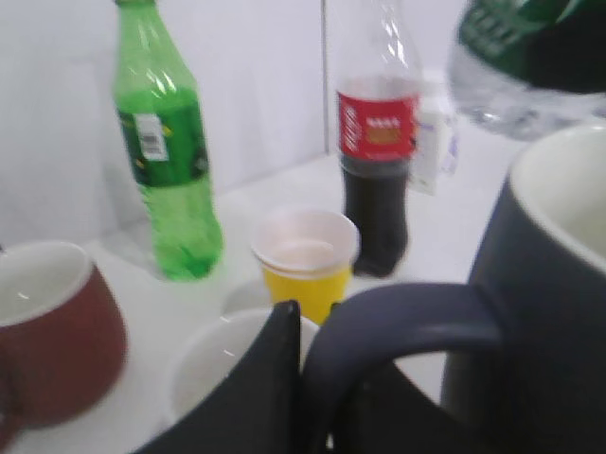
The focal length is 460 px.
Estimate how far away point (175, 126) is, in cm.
33.3
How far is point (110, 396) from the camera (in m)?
0.31
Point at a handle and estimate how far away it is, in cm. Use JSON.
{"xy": [407, 317], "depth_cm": 8.0}
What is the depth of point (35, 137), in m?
0.41
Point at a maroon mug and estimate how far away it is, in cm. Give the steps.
Pixel: (52, 331)
Opposite edges: (63, 242), (63, 422)
Size in pixels = 422 - 242 = 180 px
Physical size ~ 11.2 cm
Distance = focal length * physical size / size in pixels = 460 * 11.2 / 180 = 28.6 cm
